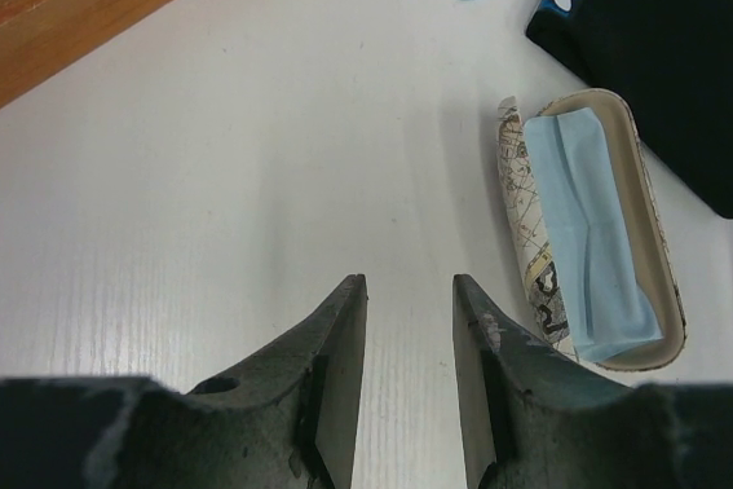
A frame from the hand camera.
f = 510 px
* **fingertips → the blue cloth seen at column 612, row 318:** 0.170 m
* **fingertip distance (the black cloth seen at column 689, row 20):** 0.318 m
